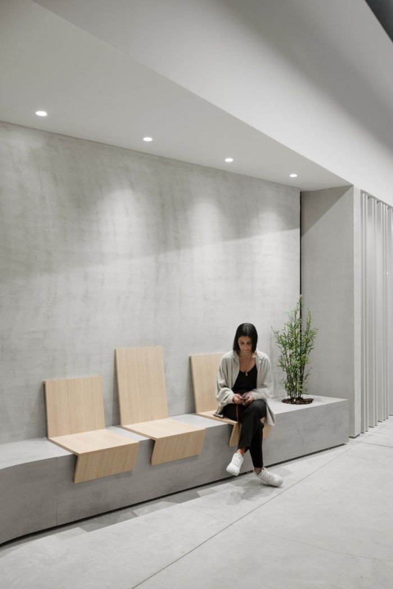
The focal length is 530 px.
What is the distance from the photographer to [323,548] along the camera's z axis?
3301 millimetres

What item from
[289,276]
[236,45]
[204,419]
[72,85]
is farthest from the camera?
[289,276]

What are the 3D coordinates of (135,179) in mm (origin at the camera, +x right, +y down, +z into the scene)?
(-552, -1040, 4820)

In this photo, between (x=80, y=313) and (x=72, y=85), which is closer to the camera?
(x=72, y=85)

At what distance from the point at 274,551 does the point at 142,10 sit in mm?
3364

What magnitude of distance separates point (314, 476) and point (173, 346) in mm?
1730

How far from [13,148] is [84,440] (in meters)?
2.25

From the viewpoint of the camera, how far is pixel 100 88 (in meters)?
3.43

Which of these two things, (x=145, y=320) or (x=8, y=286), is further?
(x=145, y=320)

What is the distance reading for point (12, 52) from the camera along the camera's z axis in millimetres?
2932

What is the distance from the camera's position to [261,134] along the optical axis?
4.40 m

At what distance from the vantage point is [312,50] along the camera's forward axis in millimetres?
5137

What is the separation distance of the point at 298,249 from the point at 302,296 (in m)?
0.58

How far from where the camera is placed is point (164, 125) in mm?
4172

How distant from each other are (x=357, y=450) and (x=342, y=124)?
3.53 meters

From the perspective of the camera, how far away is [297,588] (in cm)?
282

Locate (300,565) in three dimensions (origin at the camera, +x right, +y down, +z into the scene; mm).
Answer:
(600, 1569, 3084)

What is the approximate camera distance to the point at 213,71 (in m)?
3.76

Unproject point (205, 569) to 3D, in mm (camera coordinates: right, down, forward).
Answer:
(52, 1557, 3010)

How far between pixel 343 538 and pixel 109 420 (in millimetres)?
2089

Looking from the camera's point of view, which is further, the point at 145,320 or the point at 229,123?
the point at 145,320

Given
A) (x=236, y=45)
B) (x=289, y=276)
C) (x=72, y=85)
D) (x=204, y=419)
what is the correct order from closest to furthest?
(x=72, y=85), (x=236, y=45), (x=204, y=419), (x=289, y=276)

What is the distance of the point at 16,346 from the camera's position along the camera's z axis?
3.98m
